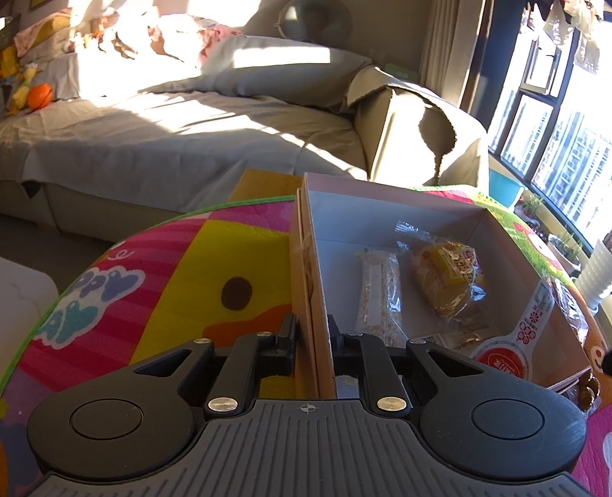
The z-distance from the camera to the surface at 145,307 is 6.9 in.
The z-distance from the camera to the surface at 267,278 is 8.7 in.
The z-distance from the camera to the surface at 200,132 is 26.1 in.
